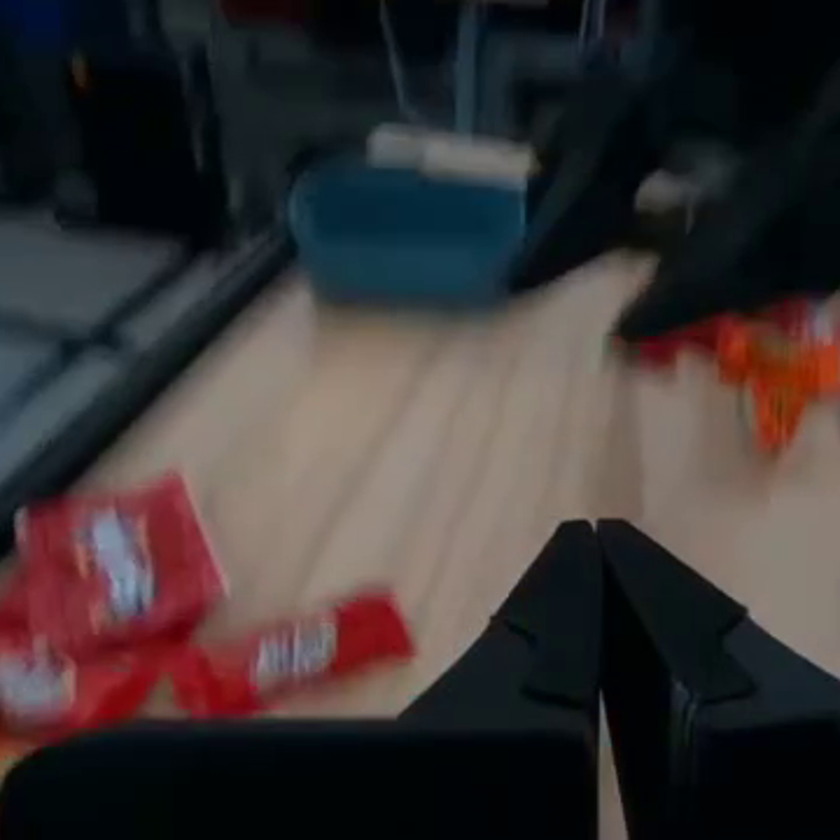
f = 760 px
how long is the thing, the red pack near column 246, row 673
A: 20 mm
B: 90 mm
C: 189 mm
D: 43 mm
B
